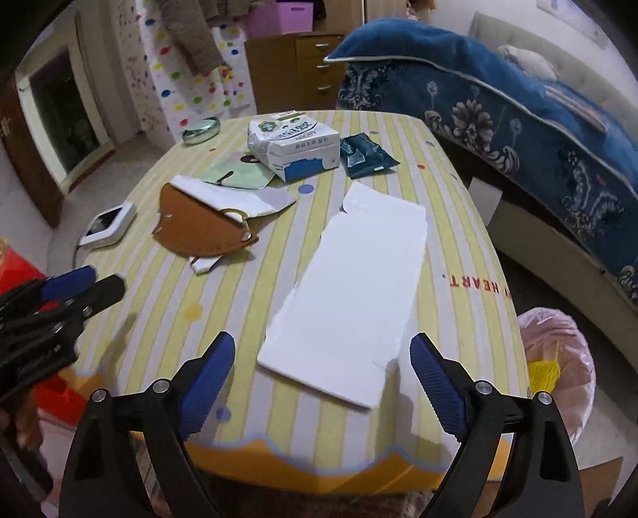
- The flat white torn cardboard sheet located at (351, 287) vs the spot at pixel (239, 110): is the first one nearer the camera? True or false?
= true
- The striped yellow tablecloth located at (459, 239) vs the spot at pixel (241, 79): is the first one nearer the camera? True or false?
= true
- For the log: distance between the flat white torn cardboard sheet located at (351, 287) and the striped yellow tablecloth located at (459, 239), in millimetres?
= 102
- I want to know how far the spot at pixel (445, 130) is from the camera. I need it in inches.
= 16.0
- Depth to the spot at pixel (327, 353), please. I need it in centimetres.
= 13.4
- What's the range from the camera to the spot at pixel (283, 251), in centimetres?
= 17.9
